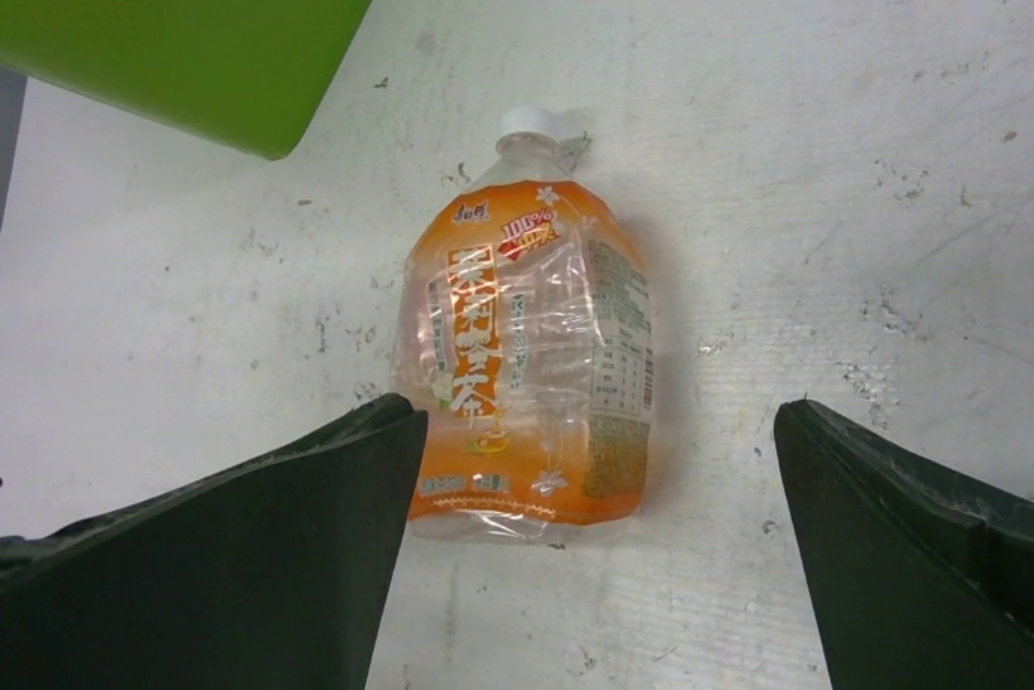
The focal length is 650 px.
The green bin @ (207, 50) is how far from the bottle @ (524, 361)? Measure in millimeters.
272 millimeters

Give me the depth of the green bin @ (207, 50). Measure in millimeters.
358 millimeters

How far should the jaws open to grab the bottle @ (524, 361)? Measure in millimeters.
110 millimeters

